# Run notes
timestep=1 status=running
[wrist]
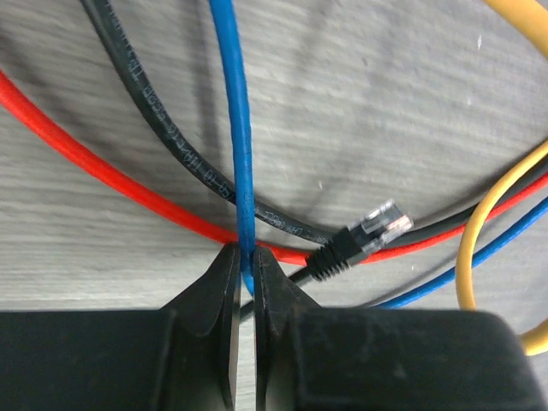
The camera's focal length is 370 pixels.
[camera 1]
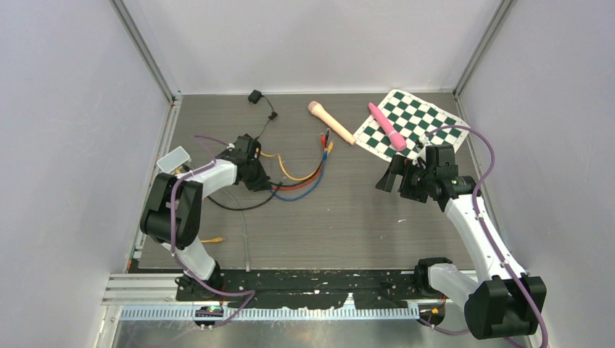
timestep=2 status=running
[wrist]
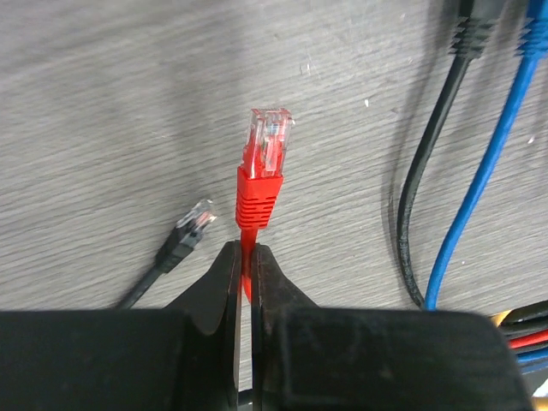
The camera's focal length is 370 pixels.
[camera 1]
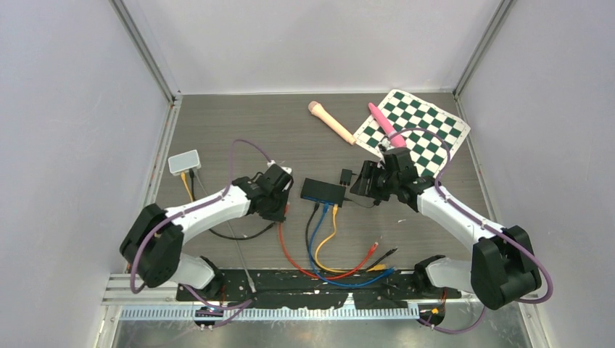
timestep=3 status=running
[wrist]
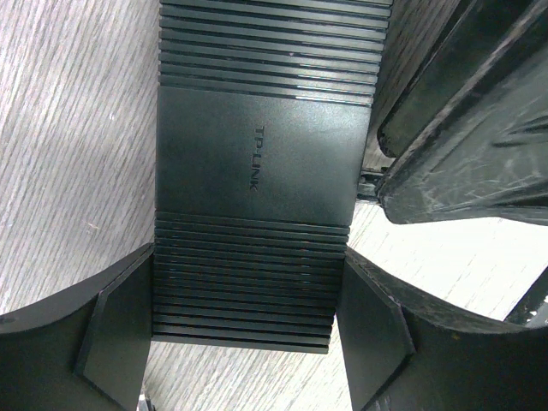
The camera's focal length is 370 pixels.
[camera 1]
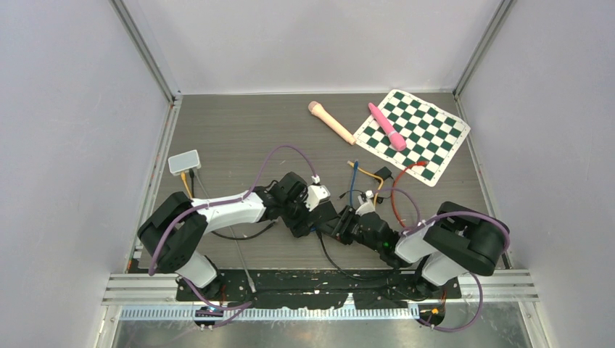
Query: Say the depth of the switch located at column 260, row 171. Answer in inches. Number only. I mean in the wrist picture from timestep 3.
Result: 4.6
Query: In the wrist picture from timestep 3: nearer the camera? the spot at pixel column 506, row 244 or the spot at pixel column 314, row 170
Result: spot at pixel column 314, row 170
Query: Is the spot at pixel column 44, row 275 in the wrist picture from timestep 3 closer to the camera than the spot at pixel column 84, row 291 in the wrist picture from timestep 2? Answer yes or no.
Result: yes
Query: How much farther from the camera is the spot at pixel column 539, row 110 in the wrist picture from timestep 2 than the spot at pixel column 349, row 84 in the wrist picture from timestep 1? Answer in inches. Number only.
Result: 2.0
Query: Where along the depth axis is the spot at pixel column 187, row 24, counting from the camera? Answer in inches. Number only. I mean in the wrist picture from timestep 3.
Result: 4.0
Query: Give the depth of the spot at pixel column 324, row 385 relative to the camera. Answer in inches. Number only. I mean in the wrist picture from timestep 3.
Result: 7.3
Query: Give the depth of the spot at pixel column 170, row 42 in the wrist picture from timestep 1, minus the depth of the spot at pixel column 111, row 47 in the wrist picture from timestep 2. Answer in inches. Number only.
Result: -1.3
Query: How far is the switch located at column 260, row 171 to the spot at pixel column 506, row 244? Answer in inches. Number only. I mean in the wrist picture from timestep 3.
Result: 5.1
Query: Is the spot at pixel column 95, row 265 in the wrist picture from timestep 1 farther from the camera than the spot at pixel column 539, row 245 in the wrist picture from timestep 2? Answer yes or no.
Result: no
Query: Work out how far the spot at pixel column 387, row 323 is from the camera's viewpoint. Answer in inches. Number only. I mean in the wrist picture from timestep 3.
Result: 3.5
